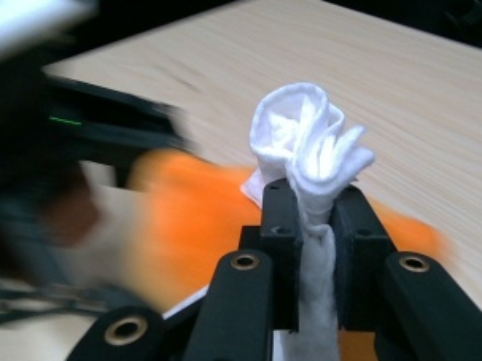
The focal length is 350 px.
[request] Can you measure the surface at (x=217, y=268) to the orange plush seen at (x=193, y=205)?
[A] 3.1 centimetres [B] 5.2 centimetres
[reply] [B]
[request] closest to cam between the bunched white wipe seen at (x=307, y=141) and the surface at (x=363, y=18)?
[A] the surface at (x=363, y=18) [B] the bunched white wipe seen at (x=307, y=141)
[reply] [B]
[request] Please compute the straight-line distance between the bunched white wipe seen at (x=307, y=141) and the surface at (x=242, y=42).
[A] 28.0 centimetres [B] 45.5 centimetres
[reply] [B]
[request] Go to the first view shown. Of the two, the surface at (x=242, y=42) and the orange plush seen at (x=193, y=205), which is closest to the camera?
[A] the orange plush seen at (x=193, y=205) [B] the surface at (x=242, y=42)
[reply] [A]
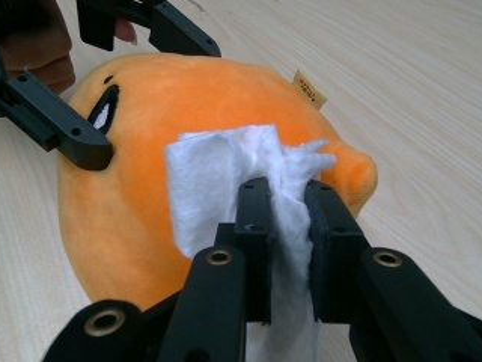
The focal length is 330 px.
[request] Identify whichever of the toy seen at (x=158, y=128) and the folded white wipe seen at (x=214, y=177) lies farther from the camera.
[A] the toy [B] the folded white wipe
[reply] [A]
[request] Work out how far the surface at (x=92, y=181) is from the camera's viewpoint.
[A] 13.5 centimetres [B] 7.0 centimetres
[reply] [A]
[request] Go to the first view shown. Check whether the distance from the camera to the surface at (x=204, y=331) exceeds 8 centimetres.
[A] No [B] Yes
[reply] [A]
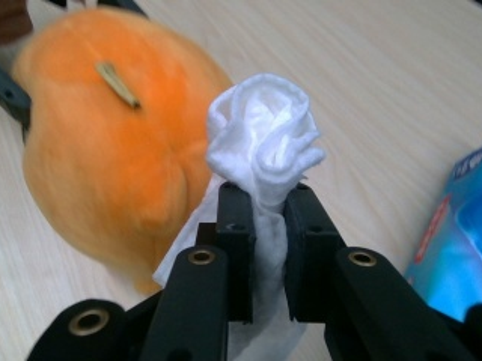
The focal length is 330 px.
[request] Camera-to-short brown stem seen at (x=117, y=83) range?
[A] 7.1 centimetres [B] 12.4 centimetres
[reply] [B]
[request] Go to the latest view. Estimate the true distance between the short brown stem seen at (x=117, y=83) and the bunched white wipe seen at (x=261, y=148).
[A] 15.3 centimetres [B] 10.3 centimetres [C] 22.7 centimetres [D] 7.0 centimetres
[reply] [D]
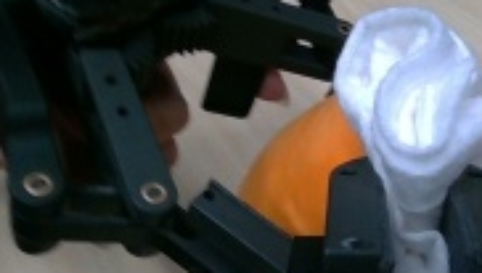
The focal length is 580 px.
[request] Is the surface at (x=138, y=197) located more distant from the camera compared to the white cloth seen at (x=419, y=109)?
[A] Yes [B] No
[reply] [A]
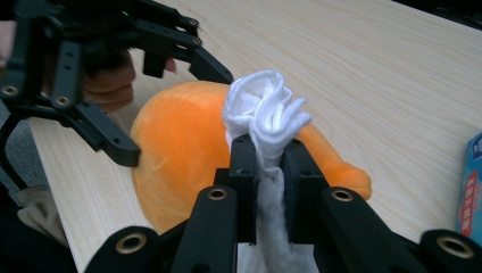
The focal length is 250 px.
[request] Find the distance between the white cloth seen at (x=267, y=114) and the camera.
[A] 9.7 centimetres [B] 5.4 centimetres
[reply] [A]
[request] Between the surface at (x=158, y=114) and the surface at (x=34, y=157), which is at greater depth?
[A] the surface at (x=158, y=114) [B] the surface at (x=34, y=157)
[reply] [B]
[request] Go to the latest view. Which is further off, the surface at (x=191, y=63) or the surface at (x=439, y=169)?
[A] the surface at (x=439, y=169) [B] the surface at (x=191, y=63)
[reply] [A]
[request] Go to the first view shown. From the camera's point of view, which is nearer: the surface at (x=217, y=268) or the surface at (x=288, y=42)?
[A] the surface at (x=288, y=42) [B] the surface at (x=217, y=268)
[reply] [B]
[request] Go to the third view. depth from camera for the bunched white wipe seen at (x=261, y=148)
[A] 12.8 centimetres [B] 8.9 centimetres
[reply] [B]
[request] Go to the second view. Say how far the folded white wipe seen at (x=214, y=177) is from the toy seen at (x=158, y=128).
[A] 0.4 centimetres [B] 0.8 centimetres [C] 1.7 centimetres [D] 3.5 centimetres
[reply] [D]
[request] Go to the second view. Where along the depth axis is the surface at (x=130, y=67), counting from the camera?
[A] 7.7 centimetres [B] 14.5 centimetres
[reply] [B]
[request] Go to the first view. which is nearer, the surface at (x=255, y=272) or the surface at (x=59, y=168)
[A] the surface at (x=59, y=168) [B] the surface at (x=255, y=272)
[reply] [B]
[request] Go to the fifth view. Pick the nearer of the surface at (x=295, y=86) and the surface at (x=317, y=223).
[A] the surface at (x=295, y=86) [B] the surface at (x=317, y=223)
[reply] [B]
